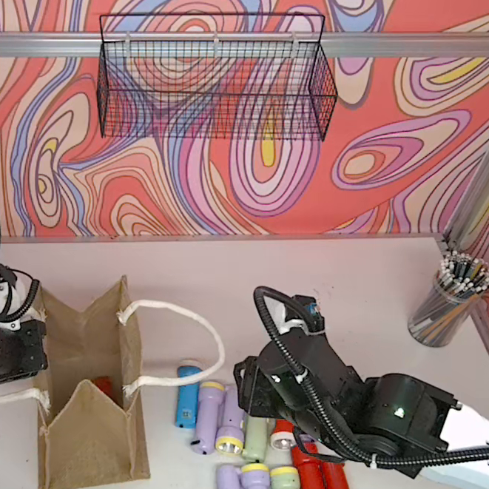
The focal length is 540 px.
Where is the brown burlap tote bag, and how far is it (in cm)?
(91, 425), 78.1 cm
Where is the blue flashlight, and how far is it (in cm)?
(187, 410), 93.3 cm
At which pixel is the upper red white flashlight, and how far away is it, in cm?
(280, 451), 90.4 cm
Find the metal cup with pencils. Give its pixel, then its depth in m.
(460, 280), 0.919 m
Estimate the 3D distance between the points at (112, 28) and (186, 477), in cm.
75.7
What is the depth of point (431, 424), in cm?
48.3
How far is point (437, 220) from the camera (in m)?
1.25
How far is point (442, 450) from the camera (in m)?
0.46
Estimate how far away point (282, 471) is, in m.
0.86
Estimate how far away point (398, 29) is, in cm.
90.9
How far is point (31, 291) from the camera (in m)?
0.67
